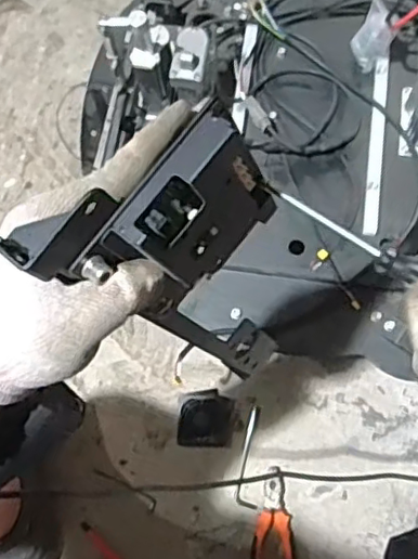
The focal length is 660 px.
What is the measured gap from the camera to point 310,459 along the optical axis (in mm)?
900

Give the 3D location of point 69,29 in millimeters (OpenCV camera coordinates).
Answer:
(-233, -417, 1080)

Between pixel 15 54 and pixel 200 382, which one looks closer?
pixel 200 382

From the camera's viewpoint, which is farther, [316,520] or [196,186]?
[316,520]

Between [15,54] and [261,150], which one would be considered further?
[15,54]

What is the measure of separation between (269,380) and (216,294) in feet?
0.64

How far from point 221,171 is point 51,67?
2.850 ft

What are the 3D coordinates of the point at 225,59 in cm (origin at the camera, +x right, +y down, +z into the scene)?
(2.2, -29.4, 85.9)

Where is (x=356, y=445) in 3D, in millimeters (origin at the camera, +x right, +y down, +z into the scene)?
(197, 219, 894)

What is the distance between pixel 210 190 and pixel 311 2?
0.70 metres

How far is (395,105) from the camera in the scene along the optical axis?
32.90 inches

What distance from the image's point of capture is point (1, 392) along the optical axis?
32.8 cm

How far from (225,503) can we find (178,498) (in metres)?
0.06

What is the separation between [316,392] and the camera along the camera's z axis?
917 mm

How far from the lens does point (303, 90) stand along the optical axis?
0.85 metres

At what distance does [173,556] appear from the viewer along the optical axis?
87.3 cm

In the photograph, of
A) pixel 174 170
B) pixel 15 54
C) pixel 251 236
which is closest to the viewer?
pixel 174 170

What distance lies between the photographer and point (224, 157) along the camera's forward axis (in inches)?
11.45

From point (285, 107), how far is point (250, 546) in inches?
22.11

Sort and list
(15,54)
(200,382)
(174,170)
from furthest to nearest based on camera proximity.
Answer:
1. (15,54)
2. (200,382)
3. (174,170)

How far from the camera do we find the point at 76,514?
88.5cm

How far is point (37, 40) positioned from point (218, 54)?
0.38 metres

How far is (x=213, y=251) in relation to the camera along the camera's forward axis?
13.39 inches
